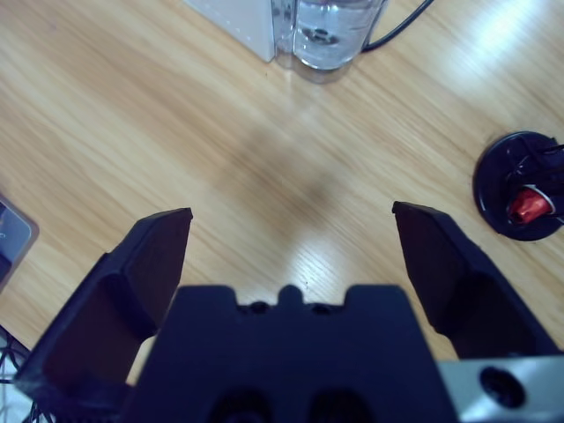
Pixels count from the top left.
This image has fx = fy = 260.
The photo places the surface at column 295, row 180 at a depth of 26.2 cm.
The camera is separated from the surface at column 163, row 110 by 25.9 cm.
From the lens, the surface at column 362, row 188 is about 26.4 cm away.
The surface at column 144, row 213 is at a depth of 25.9 cm.
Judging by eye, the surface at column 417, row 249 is 9.9 cm from the camera.
